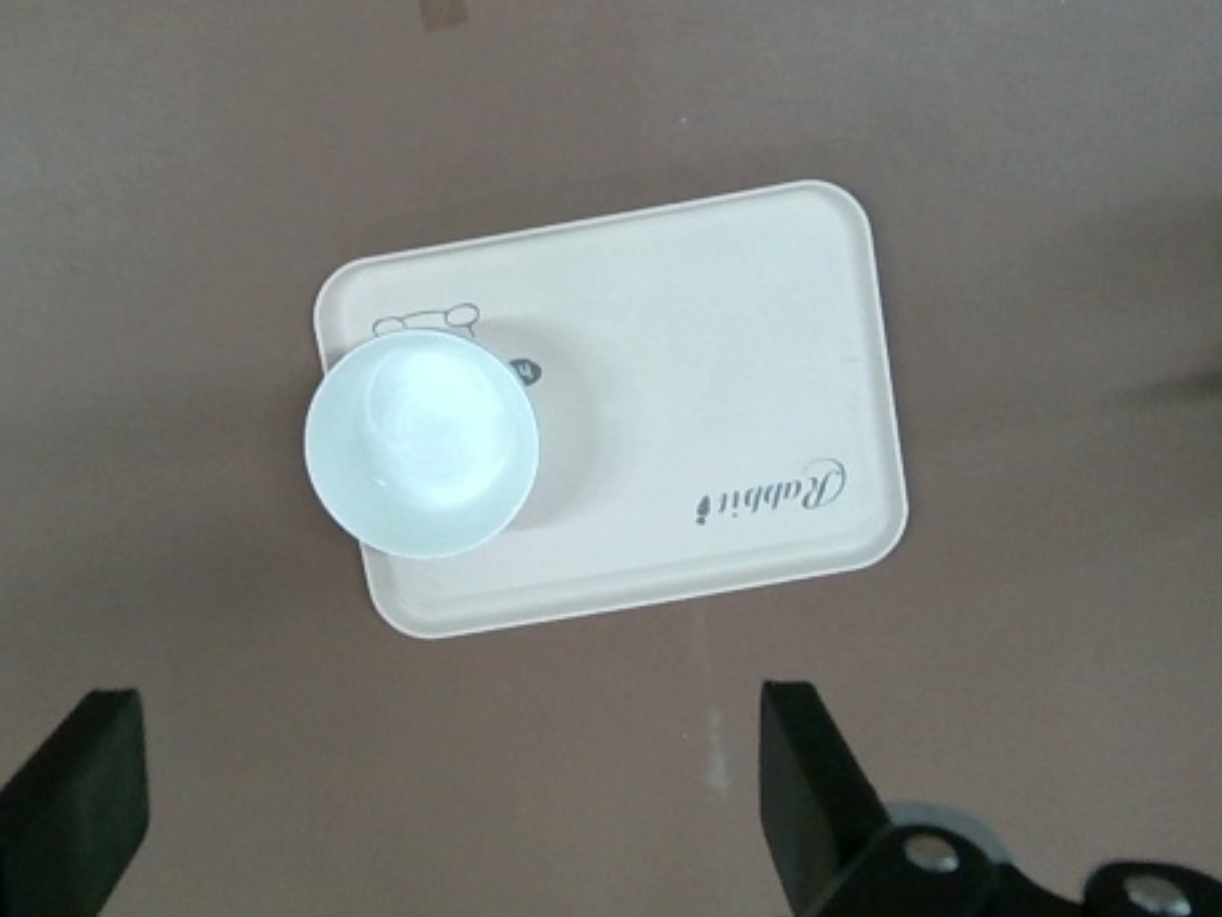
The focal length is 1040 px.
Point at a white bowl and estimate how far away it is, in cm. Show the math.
Location: (422, 427)
Endpoints: (306, 443), (537, 443)
Apparent size = 537 − 306 = 231 px
Real size ≈ 11.8 cm
Depth = focal length × real size / apparent size = 1040 × 11.8 / 231 = 53.1 cm
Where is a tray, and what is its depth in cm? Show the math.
Location: (695, 352)
Endpoints: (582, 220), (648, 600)
Apparent size = √((648 − 582)² + (600 − 220)²) = 386 px
Real size ≈ 21.9 cm
Depth = focal length × real size / apparent size = 1040 × 21.9 / 386 = 59.0 cm
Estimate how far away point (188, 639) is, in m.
0.601
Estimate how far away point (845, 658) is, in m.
0.596
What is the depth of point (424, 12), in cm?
55.4
